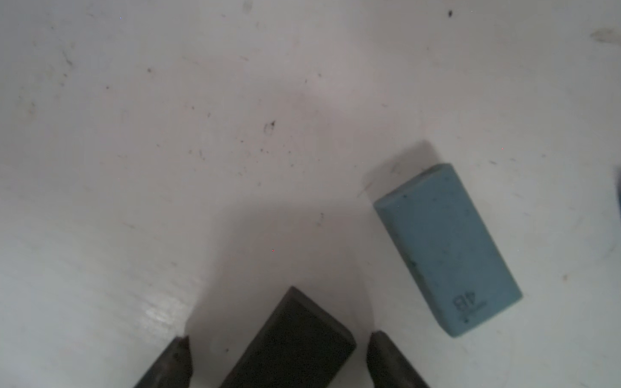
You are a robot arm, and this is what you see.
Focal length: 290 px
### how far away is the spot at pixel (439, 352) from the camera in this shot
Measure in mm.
Approximately 105 millimeters

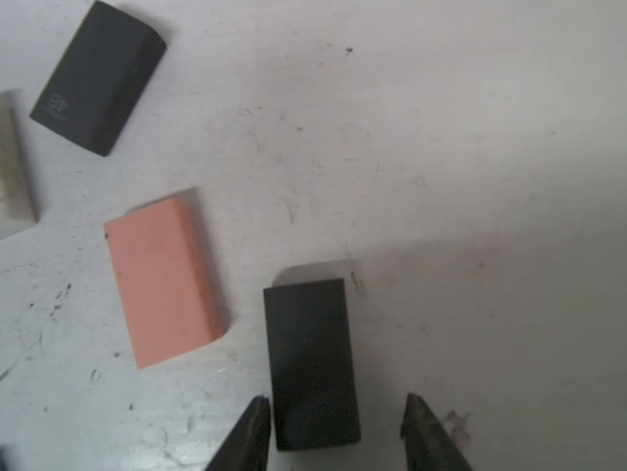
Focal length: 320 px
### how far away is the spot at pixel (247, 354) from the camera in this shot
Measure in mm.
Approximately 109 millimeters

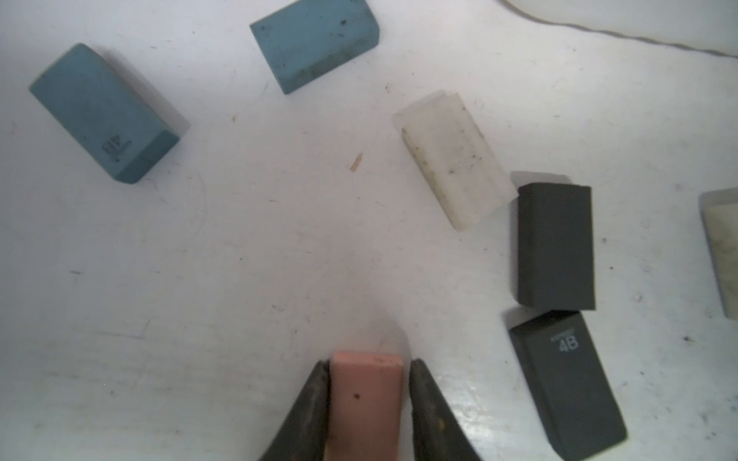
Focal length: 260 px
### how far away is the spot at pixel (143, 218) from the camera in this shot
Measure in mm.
Approximately 98 millimeters

